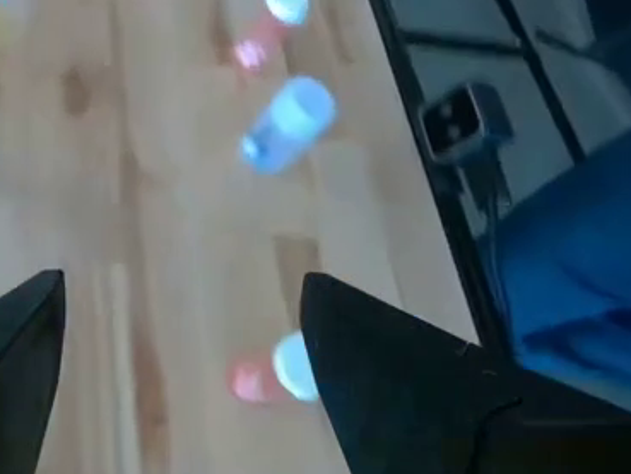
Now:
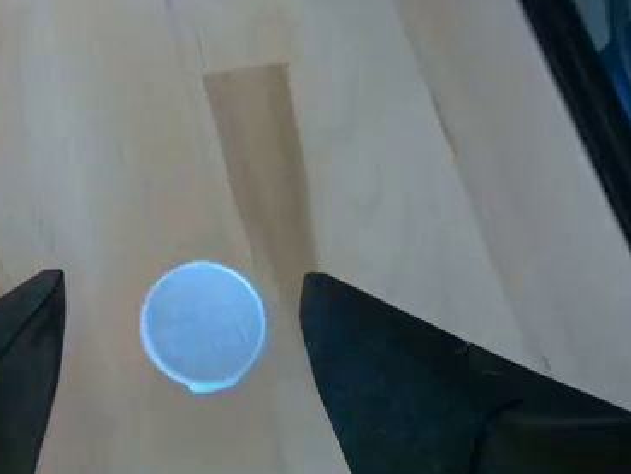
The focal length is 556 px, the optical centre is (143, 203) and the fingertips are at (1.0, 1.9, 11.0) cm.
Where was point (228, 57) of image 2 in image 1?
[286, 228]
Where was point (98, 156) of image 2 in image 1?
[213, 276]
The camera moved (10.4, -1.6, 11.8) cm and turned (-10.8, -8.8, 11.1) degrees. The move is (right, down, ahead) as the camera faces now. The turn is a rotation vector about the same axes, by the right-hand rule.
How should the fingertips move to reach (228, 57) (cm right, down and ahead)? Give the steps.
Match in image 1: (286, 228)
Lens distortion: small
Corrected for the turn = (286, 228) rotated by (10.8, 8.8, -11.1) degrees = (376, 83)
Disparity in x = 376 - 228 = 148 px
Pixels from centre = 376 - 143 = 233 px
Depth = (focal length × move right - pixels from centre × move ahead) / disparity = (556 × 10.4 - 233 × 11.8) / 148 = (5782.4 - 2749.4) / 148 = 3033 / 148 = 20.5 cm
Right of the camera = (x - centre x) × depth / focal length = (228 - 143) × 20.5 / 556 = 3.1 cm
Down from the camera = (y - centre y) × depth / focal length = (57 - 203) × 20.5 / 556 = -5.4 cm
Offset = (right, down, depth) - fingertips = (3.1, -5.4, 20.5) - (1.0, 1.9, 11.0) = (2.1, -7.3, 9.5) cm
Between the fingers? no
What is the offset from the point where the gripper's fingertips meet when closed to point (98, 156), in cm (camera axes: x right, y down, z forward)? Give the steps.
Match in image 1: (213, 276)
Lens distortion: small
Corrected for the turn = (213, 276) rotated by (10.8, 8.8, -11.1) degrees = (304, 148)
Disparity in x = 304 - 98 = 206 px
Pixels from centre = 304 - 143 = 161 px
Depth = (focal length × move right - pixels from centre × move ahead) / disparity = (556 × 10.4 - 161 × 11.8) / 206 = (5782.4 - 1899.8) / 206 = 3882.6 / 206 = 18.8 cm
Right of the camera = (x - centre x) × depth / focal length = (98 - 143) × 18.8 / 556 = -1.5 cm
Down from the camera = (y - centre y) × depth / focal length = (156 - 203) × 18.8 / 556 = -1.6 cm
Offset = (right, down, depth) - fingertips = (-1.5, -1.6, 18.8) - (1.0, 1.9, 11.0) = (-2.5, -3.5, 7.8) cm
Between the fingers? no
